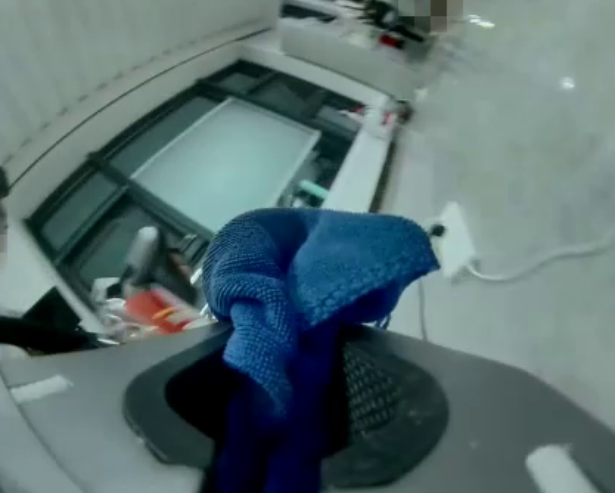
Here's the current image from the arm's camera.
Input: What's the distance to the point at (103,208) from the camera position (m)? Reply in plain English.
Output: In camera coordinates, the point at (103,208) has a depth of 1.30 m.
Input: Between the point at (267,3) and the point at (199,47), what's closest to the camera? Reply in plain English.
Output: Of the two, the point at (267,3) and the point at (199,47), the one nearest the camera is the point at (199,47).
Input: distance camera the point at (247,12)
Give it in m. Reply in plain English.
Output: Seen from the camera, the point at (247,12) lies at a depth of 2.18 m.
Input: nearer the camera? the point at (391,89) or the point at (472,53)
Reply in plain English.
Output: Checking the point at (391,89) against the point at (472,53), the one with less depth is the point at (472,53).
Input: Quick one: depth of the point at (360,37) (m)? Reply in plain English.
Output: The photo places the point at (360,37) at a depth of 2.09 m.
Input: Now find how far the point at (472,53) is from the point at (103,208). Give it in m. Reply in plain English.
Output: As the crow flies, the point at (103,208) to the point at (472,53) is 2.54 m.
